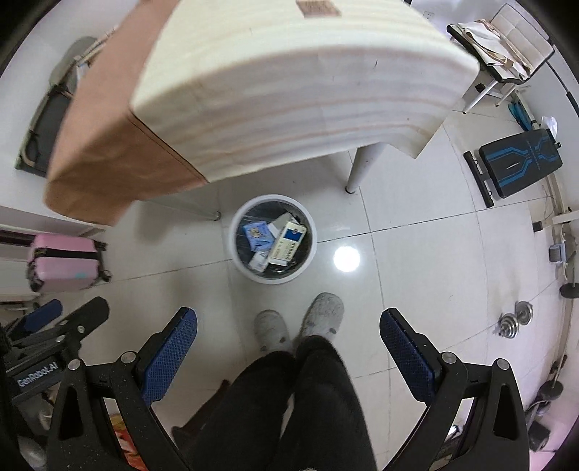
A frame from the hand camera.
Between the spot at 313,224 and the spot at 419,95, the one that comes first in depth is the spot at 419,95.
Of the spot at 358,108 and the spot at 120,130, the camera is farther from the spot at 358,108.
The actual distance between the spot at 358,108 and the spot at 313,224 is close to 33.4 cm.
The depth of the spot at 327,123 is 28.6 cm.
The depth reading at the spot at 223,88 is 18.9 cm.
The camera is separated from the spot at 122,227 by 92.8 cm.
